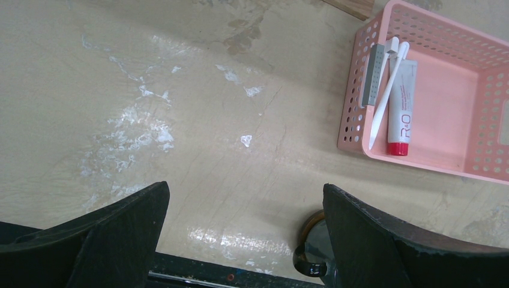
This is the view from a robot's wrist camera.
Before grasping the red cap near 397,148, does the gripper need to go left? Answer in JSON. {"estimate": false}
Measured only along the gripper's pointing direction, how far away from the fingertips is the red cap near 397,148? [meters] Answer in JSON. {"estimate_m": 0.185}
